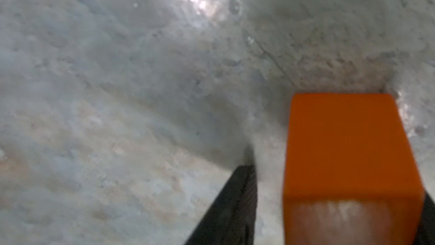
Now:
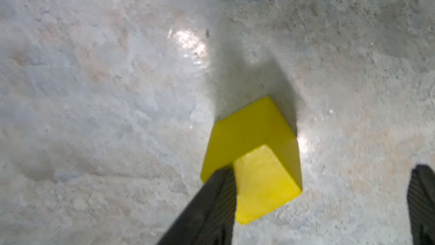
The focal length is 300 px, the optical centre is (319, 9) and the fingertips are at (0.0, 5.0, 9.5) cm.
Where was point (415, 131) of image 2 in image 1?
out of view
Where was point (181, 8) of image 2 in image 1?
[217, 148]
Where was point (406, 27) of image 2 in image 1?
out of view
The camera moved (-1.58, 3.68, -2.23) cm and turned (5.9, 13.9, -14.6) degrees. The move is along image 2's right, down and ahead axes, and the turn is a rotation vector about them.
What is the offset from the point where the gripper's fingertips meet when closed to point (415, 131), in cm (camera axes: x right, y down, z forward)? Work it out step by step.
Same point in image 1: out of view, so can't triangulate
Depth by eye ≈ 13.1 cm
Right of the camera ≈ 4.2 cm
Down from the camera ≈ 5.0 cm
From the fingertips = (right, down, depth) - fingertips = (4.2, 5.0, 13.1) - (0.0, 5.0, 9.5) = (4.2, 0.0, 3.6) cm
Is that point where the fingertips would close? no
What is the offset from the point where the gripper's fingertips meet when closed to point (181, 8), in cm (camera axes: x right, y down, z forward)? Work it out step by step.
Same point in image 1: (217, 148)
Lens distortion: small
Corrected for the turn = (217, 148) rotated by (-5.9, -13.9, 14.6) degrees = (73, 164)
Parallax in y = 164 - 8 = 156 px
Pixels from centre = 164 - 9 = 155 px
Depth = (focal length * move down - pixels from centre * move ahead) / parallax = (300 * 3.68 - 155 * (-2.23)) / 156 = (1104 - (-345.65)) / 156 = 1449.65 / 156 = 9.3 cm
Right of the camera = (x - centre x) * depth / focal length = (181 - 319) * 9.3 / 300 = -4.3 cm
Down from the camera = (y - centre y) * depth / focal length = (8 - 9) * 9.3 / 300 = 0.0 cm
From the fingertips = (right, down, depth) - fingertips = (-4.3, 0.0, 9.3) - (0.0, 5.0, 9.5) = (-4.3, -5.0, -0.2) cm
Is that point where the fingertips would close? no
